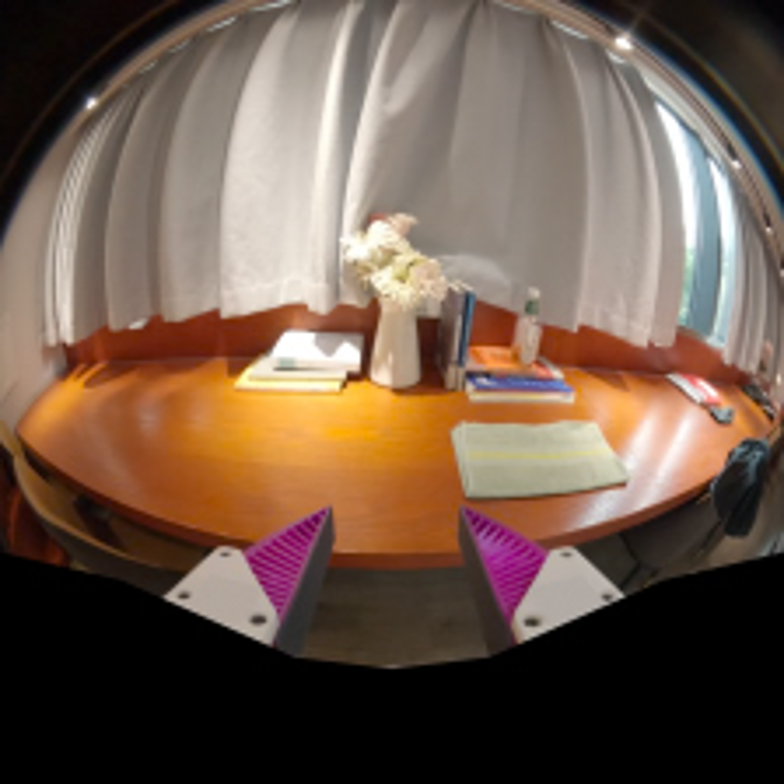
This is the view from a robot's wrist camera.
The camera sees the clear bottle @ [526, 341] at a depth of 70.4 cm.
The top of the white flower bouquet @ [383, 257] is 37.6 cm above the table.
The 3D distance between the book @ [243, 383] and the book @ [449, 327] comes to 52.8 cm.
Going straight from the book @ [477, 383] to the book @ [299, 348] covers 45.4 cm.
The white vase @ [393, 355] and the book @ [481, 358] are 24.0 cm apart.
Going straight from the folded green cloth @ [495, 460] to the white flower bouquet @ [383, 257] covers 44.3 cm.
